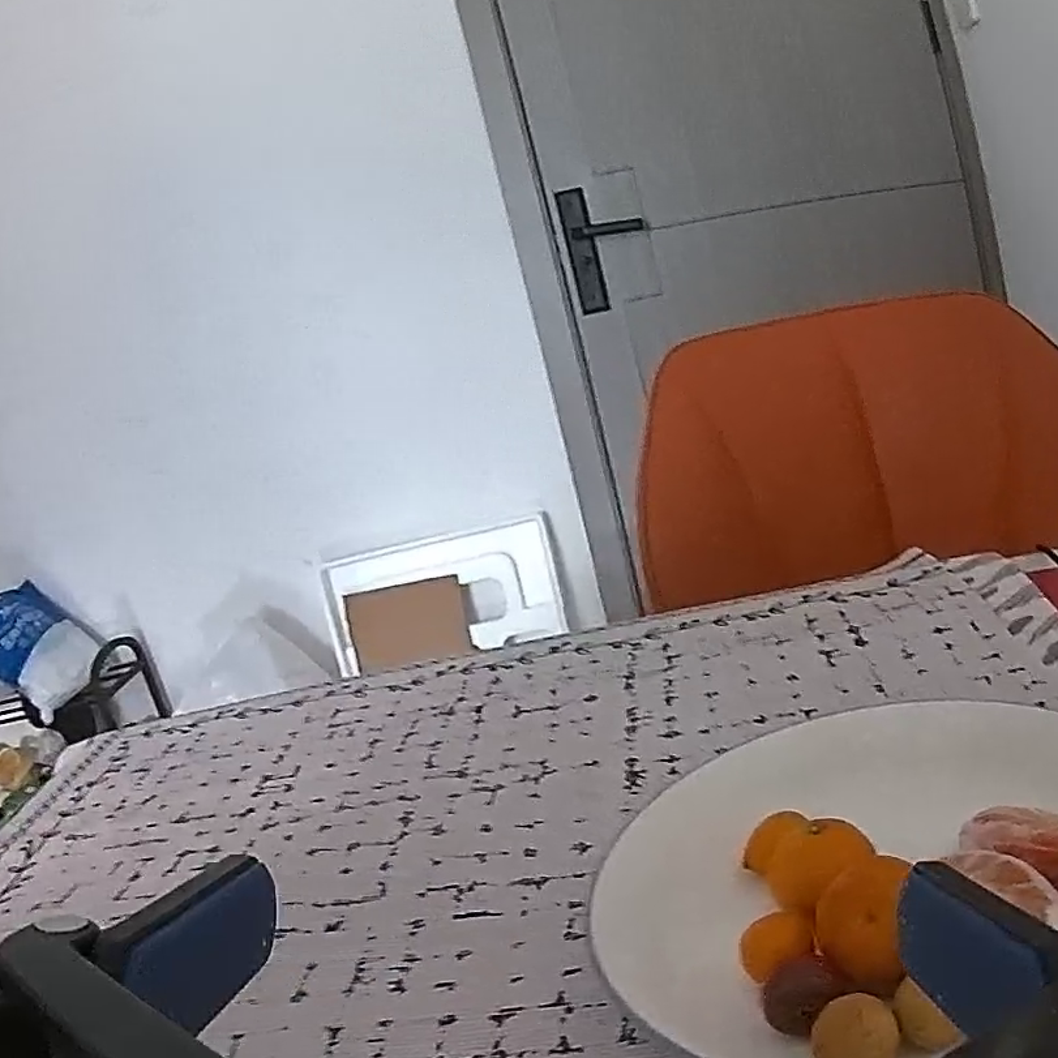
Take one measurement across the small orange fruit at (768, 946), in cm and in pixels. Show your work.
True size ≈ 2.5 cm
Edges: (741, 963), (809, 921)
Size in the image = √((809 - 741)² + (963 - 921)²) = 80 px
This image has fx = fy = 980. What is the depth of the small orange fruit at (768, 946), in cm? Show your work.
Depth = focal length × true size / size in the image = 980 × 2.5 / 80 = 30.6 cm
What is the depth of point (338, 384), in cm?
179.4
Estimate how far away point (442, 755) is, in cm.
52.2
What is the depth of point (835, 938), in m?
0.277
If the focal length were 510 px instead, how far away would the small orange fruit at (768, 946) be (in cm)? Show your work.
Depth = focal length × true size / size in the image = 510 × 2.5 / 80 = 15.9 cm
